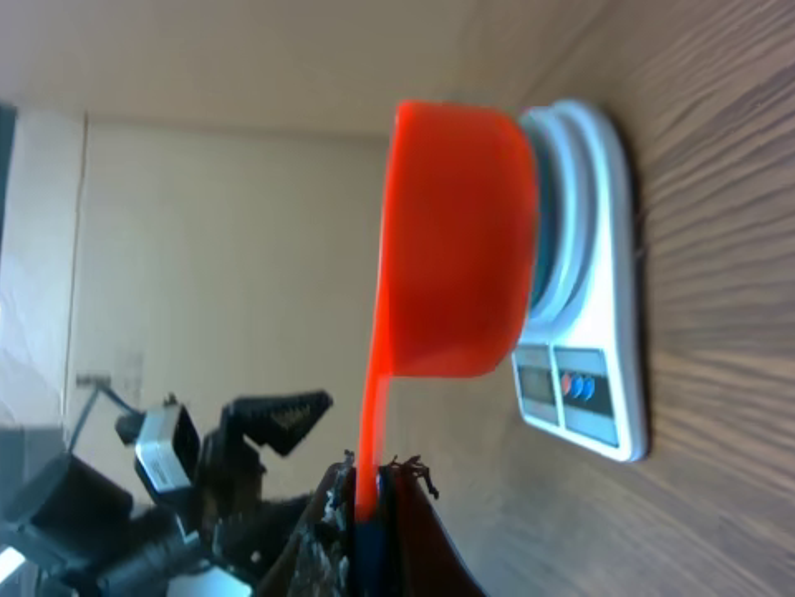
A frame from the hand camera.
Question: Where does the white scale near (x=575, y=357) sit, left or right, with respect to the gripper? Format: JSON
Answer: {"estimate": "right"}

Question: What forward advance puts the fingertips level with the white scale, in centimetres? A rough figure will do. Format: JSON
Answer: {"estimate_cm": 21}

